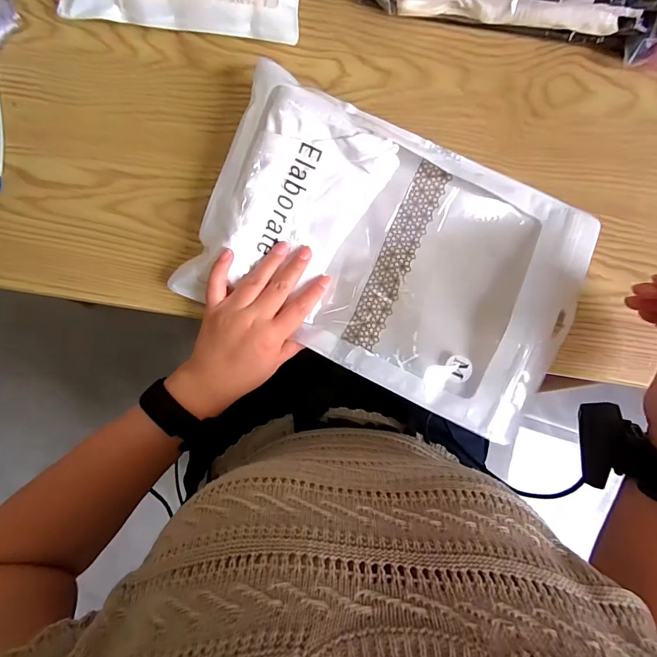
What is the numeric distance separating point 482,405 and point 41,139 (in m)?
0.505

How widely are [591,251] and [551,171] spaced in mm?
91

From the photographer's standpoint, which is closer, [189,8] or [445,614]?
[445,614]

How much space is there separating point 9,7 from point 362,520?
0.600 m

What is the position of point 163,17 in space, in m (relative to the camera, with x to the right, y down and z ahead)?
(-0.162, -0.305, 0.387)

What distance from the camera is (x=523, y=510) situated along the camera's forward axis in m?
0.250

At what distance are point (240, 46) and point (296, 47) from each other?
6.1 cm

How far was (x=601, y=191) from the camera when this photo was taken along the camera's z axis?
39.0cm

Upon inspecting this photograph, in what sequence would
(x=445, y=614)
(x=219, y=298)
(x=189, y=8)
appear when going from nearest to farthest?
1. (x=445, y=614)
2. (x=219, y=298)
3. (x=189, y=8)

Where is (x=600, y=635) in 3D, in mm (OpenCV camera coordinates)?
(129, 146, 188)

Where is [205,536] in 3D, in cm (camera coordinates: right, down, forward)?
(-6.9, 11.6, 22.1)

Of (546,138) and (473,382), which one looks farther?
(546,138)

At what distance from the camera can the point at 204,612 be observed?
185 mm

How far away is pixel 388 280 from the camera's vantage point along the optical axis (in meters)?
0.378

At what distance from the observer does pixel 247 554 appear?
20.7 centimetres

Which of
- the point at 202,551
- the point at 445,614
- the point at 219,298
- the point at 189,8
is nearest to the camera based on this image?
the point at 445,614

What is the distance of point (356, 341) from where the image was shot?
36.2 cm

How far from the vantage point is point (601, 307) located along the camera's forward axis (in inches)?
14.91

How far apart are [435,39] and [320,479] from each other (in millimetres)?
441

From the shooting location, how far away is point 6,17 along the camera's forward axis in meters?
0.411

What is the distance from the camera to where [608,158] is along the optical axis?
0.394 meters

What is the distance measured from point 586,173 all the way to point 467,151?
120 mm

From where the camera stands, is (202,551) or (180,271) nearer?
(202,551)
